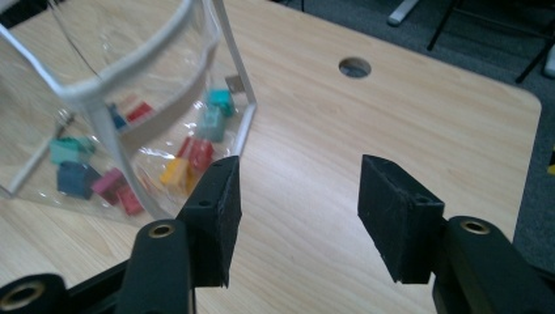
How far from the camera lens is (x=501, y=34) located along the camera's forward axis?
4.907ft

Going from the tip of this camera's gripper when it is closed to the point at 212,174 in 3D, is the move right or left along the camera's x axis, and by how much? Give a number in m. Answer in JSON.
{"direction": "left", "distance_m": 0.029}

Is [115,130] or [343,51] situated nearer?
[115,130]

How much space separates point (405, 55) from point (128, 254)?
467mm

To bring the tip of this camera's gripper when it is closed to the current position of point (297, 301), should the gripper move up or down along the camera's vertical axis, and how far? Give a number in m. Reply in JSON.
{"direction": "down", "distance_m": 0.125}

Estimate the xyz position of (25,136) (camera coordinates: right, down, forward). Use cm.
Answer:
(-32.9, -2.8, 37.0)

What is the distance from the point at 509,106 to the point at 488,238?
43.5cm

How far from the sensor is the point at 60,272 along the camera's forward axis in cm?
27.8

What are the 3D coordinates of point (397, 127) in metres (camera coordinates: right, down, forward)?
(0.158, -0.040, 0.370)

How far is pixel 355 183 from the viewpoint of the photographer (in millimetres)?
327

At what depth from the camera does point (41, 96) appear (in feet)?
1.34

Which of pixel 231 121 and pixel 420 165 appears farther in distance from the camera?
pixel 231 121

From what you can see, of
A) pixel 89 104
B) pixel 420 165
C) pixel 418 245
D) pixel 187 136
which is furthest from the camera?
pixel 187 136

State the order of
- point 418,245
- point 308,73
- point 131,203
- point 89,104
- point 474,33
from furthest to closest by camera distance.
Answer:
1. point 474,33
2. point 308,73
3. point 131,203
4. point 89,104
5. point 418,245

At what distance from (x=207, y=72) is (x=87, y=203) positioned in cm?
22.8

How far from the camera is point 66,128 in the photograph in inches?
14.74

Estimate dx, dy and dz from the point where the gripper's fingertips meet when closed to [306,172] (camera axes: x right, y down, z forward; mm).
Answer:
(27, 8, 223)

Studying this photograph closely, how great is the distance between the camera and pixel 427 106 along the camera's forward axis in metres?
0.39

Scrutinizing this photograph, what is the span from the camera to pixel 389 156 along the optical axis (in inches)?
13.63

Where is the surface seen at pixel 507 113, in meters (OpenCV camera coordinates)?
(0.313, -0.061, 0.382)

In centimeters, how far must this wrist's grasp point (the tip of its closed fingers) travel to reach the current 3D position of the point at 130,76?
9.7

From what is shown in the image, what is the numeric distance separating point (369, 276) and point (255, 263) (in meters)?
0.11

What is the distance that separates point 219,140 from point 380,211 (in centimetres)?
29.6

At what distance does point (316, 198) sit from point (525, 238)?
1058 mm

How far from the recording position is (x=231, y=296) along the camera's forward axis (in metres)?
0.27

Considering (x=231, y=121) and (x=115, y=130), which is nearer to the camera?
(x=115, y=130)

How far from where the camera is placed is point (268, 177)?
33.2 cm
